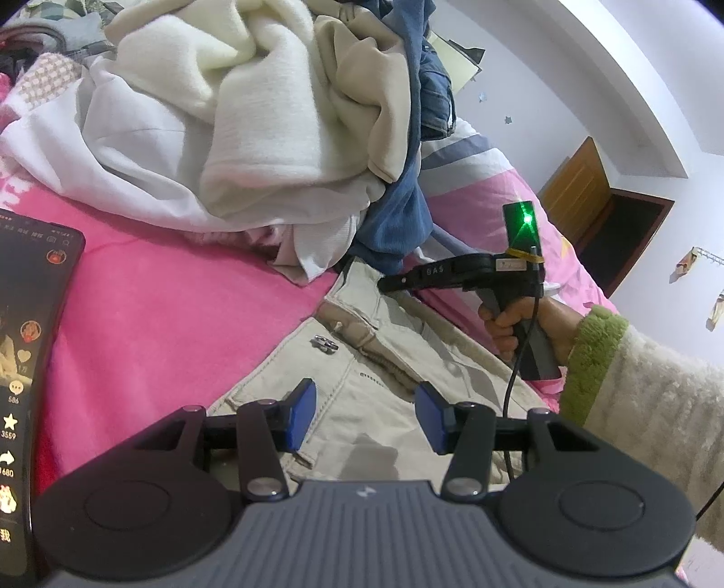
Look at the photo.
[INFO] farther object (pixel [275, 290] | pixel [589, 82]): pixel [589, 82]
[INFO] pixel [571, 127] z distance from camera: 2.374 m
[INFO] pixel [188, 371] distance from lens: 0.132 m
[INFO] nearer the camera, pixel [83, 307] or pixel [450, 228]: pixel [83, 307]
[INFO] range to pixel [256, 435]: 0.083 m
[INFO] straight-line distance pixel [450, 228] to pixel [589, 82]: 3.227 m
